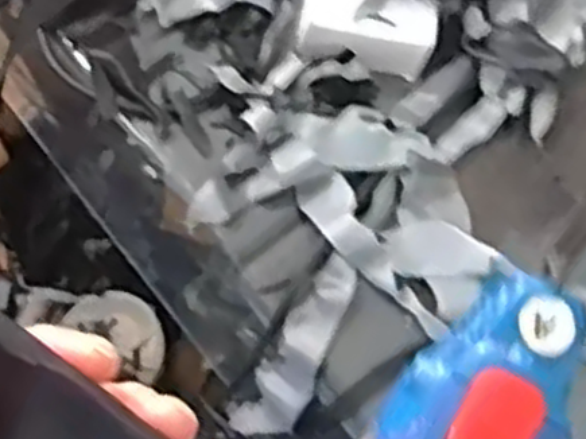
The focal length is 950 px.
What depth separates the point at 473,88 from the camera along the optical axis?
51.3cm

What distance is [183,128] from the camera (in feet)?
1.56

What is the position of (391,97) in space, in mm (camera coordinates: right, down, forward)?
(50, -64, 512)

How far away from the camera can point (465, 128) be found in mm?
504

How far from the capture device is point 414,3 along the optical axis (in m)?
0.49

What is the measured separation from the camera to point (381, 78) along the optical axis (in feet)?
1.66

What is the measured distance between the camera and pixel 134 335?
101.4 centimetres

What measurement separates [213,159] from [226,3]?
86mm

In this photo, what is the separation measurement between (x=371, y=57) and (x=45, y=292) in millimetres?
722

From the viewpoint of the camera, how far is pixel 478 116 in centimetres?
50.4

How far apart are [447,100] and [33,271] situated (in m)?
0.71

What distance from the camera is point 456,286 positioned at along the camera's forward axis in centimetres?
47.7

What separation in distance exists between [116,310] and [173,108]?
600mm

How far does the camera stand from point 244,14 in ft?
1.65

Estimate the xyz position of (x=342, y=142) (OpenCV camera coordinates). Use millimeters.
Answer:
(23, -38, 473)

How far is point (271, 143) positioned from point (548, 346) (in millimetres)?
293

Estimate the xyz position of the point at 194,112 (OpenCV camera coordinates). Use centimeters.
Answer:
(-5.0, -5.4, 47.7)
